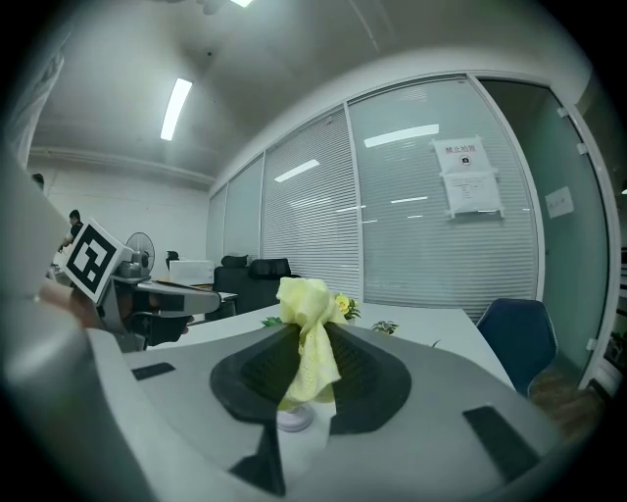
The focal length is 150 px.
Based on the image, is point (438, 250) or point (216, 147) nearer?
point (438, 250)

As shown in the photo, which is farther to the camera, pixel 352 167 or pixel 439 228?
pixel 352 167

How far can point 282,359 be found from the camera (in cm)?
7.9

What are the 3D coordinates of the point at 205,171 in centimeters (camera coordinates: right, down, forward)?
(-241.7, -177.1, 271.5)

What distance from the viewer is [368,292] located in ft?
2.946

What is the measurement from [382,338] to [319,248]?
106.4cm

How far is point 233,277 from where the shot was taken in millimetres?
1342

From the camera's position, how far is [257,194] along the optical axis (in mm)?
1738

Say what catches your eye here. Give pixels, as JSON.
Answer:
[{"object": "fan", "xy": [139, 245]}]

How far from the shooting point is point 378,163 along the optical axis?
875 mm

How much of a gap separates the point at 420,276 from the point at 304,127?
172.9cm

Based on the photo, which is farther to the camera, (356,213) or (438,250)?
(356,213)

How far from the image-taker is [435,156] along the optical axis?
25.79 inches

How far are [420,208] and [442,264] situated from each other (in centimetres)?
34.0

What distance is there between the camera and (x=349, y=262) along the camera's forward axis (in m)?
0.984

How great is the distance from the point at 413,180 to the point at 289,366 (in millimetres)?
1044

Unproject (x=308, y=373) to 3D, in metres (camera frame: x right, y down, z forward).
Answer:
(-0.002, 0.091, 0.090)

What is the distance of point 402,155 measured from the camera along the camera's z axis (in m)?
0.779
